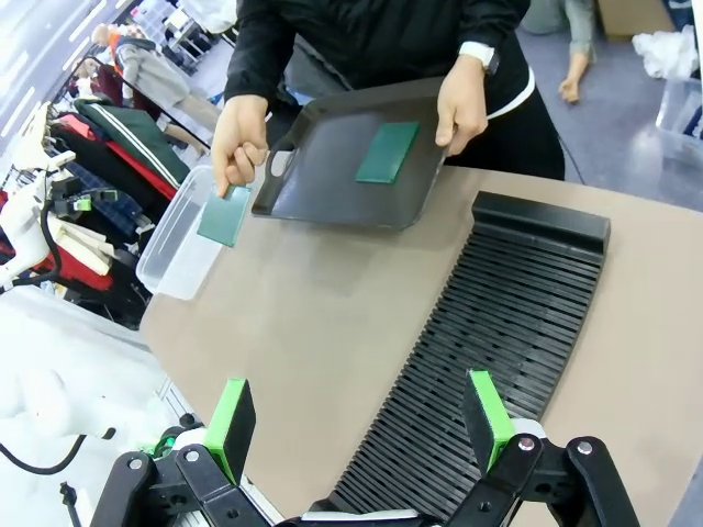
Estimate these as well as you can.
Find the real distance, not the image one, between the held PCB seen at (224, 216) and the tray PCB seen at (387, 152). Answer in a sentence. Measured point to point, the held PCB seen at (224, 216) and the tray PCB seen at (387, 152) are 27.0 centimetres apart.
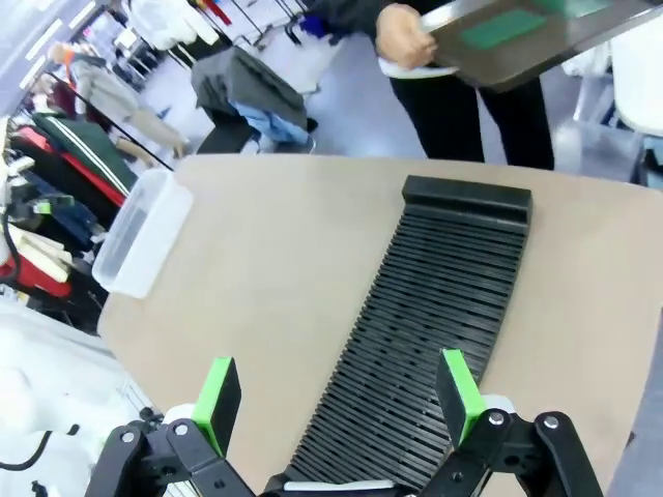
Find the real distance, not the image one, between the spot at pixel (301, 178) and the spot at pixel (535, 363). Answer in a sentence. Measured point to point, the spot at pixel (301, 178) and the spot at pixel (535, 363) are 53.1 centimetres apart.
